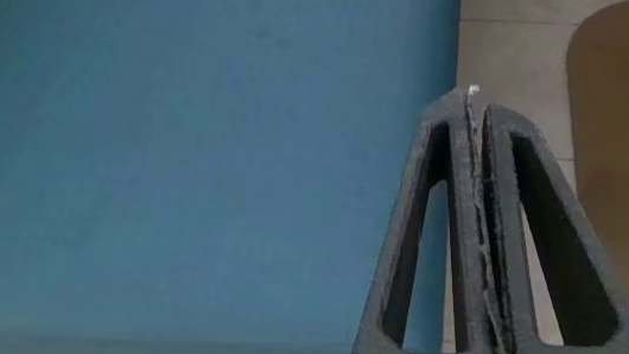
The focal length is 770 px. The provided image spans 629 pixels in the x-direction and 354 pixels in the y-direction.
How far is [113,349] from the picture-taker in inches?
23.62

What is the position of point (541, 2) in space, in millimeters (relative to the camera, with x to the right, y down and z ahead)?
(452, -345, 1493)

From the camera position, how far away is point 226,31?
0.78 meters

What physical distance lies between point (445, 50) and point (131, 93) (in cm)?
30.0

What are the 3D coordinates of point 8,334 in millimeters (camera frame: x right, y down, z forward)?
(-221, 114, 598)

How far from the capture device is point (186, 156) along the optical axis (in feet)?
2.22

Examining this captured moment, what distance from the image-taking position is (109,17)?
0.81 m

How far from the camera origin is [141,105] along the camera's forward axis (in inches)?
28.45

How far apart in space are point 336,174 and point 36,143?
10.45 inches

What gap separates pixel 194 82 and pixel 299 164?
144 millimetres

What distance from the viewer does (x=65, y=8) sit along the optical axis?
0.82 m

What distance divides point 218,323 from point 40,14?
422mm

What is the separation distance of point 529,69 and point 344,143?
0.82 metres

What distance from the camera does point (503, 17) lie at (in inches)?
58.23

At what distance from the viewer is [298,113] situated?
69.9 cm

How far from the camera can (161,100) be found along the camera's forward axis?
2.378 feet

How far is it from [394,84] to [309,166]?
120 millimetres

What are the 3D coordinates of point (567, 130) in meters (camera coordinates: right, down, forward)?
(0.434, -0.080, 1.288)
